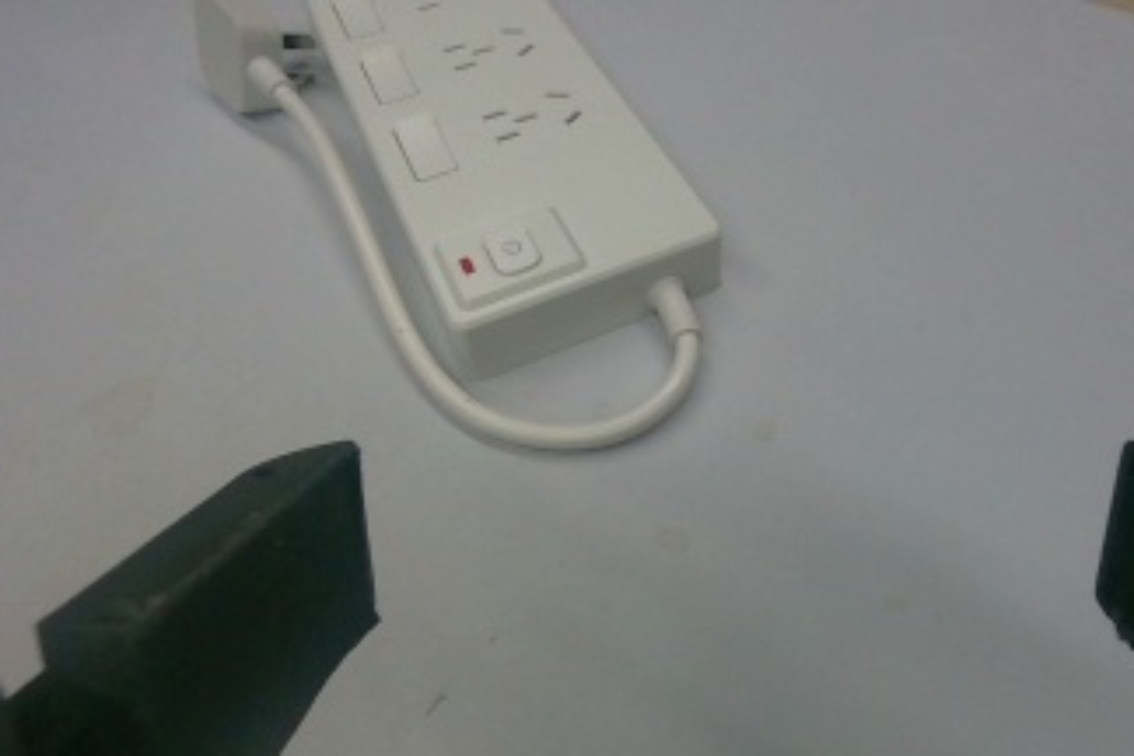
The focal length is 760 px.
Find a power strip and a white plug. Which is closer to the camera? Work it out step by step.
Power strip: at (551, 208), depth ≈ 23.3 cm
White plug: at (243, 36), depth ≈ 27.2 cm
Depths: 23.3 < 27.2
Closer to the camera: power strip
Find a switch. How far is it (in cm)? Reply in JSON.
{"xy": [421, 138], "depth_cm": 25.0}
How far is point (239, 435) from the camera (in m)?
0.219
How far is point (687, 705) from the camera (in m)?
0.179
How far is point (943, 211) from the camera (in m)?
0.267
